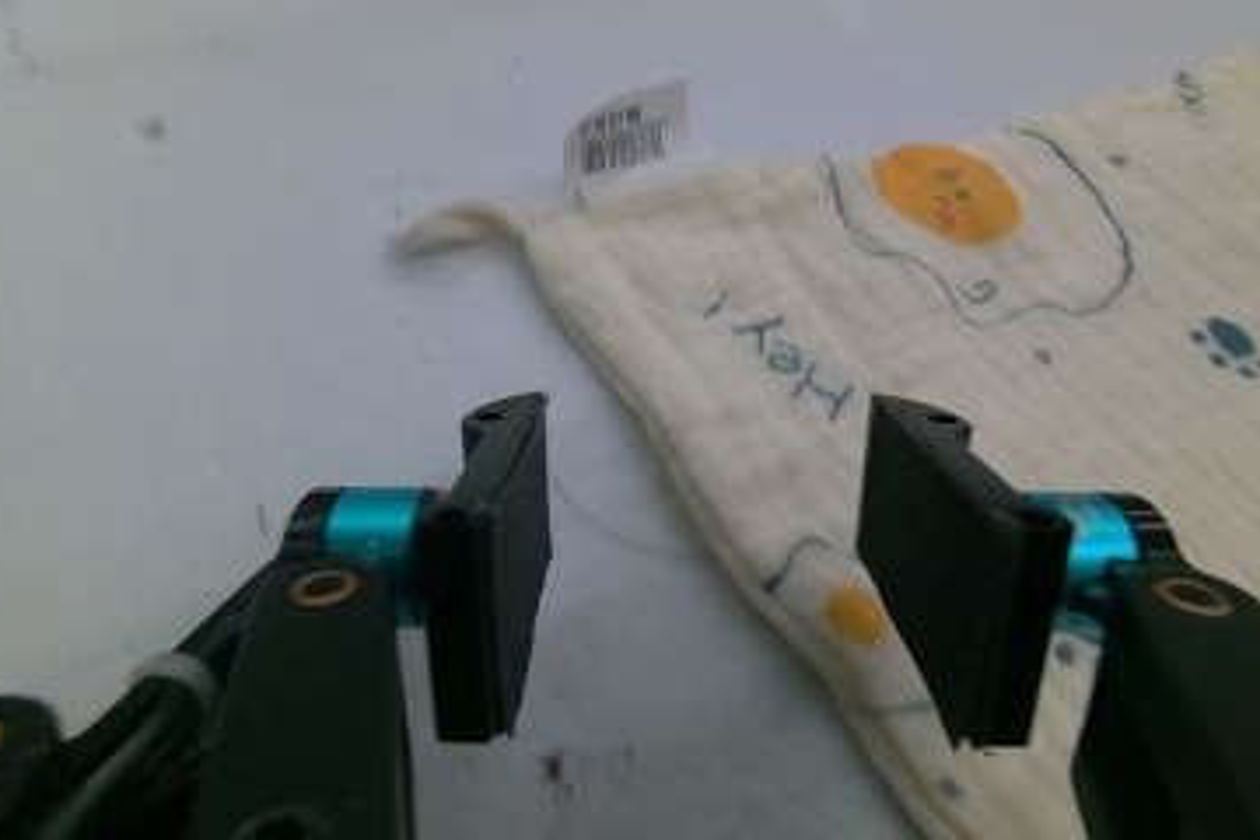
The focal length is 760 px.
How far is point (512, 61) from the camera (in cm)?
19.4
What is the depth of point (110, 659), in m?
0.102
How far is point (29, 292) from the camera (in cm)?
13.7
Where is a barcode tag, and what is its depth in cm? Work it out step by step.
Location: (631, 134)
Edge pixels: (610, 101), (642, 167)
Span in the image = sqrt((642 - 610)^2 + (167 - 101)^2) = 73 px
Actual span: about 1.7 cm
Distance = focal length * actual span / span in the image = 760 * 1.7 / 73 = 17.7 cm
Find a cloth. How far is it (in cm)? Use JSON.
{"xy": [1090, 274], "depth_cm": 16.7}
